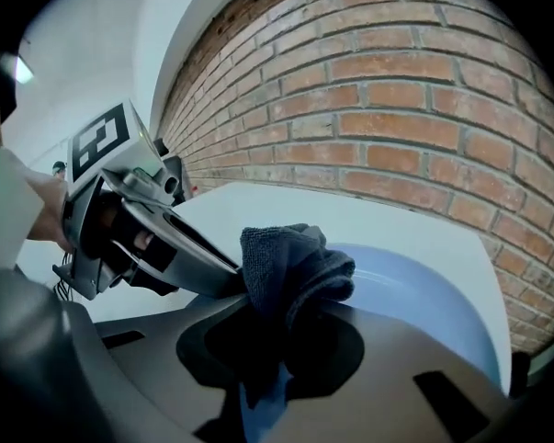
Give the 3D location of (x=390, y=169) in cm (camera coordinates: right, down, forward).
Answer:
(22.0, -10.1, 21.7)

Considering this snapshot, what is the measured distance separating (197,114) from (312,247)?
2.760 feet

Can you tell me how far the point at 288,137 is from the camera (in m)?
0.331

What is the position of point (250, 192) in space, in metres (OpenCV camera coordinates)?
(-0.084, -0.092, 0.429)

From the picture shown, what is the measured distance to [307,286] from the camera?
0.279 ft

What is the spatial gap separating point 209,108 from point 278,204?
55.6 cm

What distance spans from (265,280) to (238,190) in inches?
16.99

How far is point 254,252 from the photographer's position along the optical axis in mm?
84

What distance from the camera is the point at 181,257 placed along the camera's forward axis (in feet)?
0.233

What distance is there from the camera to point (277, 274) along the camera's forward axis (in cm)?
8.1

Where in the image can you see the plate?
(421, 291)

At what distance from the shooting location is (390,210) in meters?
0.235

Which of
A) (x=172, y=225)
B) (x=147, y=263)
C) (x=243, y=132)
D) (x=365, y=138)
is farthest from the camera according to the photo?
(x=243, y=132)

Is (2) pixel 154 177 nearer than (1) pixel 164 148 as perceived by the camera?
Yes

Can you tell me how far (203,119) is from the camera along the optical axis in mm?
534

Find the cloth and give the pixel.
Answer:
(287, 268)

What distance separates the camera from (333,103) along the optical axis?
0.734ft

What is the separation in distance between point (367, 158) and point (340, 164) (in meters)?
0.059

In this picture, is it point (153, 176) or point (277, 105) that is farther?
point (277, 105)
